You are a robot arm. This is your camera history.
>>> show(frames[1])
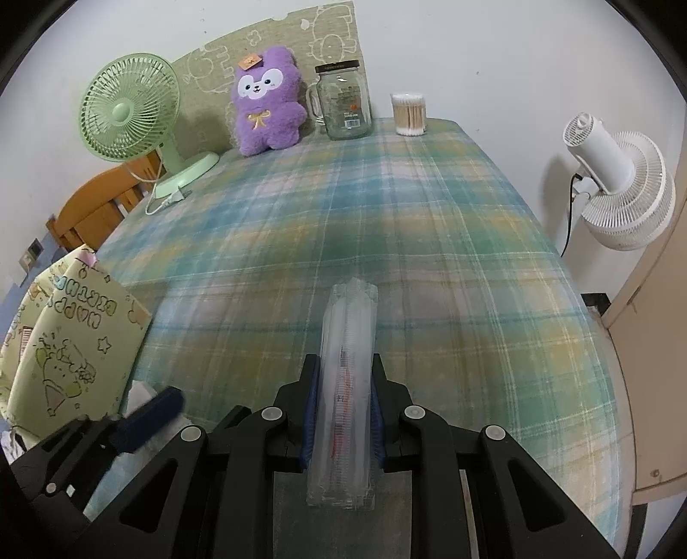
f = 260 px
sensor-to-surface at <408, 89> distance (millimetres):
391
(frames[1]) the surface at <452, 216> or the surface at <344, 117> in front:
surface at <452, 216>
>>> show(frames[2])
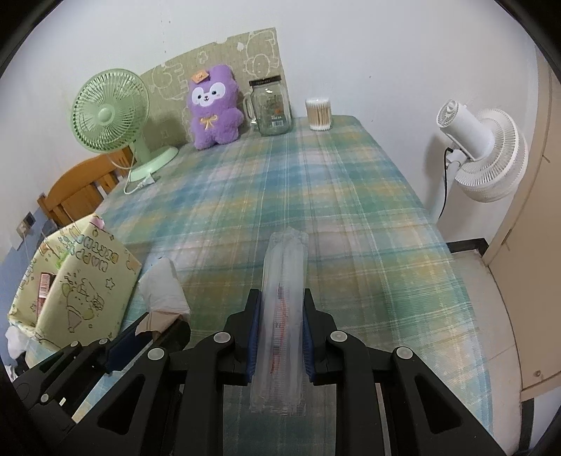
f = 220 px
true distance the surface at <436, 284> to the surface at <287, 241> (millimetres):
146
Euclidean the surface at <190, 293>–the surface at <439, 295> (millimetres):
237
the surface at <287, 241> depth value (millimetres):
126
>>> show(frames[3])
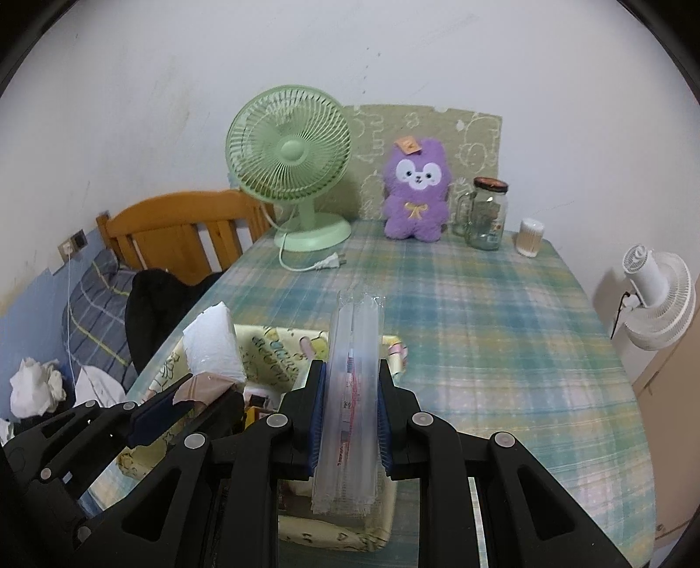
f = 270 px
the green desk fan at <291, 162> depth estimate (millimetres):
383
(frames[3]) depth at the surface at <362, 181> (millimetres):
586
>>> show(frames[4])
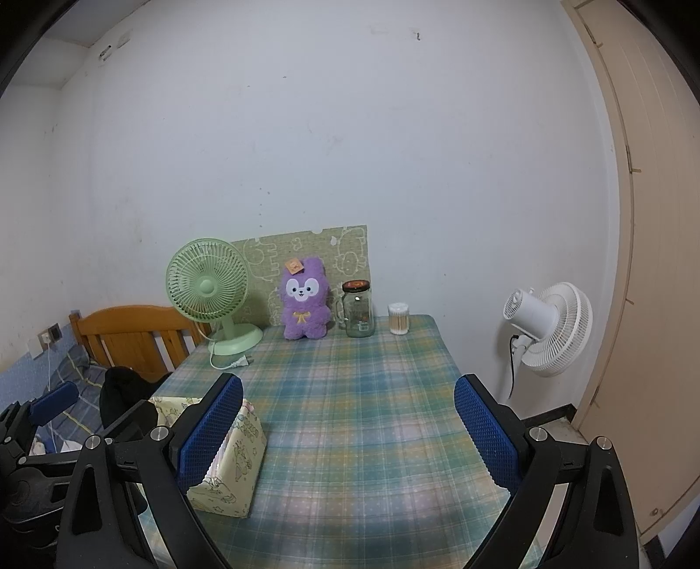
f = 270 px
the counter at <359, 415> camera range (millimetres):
438
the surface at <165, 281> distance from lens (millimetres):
545
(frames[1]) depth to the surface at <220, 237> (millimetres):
260
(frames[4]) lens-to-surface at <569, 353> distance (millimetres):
513
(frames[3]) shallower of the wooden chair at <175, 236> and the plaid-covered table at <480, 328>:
plaid-covered table
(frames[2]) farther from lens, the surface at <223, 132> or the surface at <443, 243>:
surface at <223, 132>
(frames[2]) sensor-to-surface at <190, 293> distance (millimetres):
202
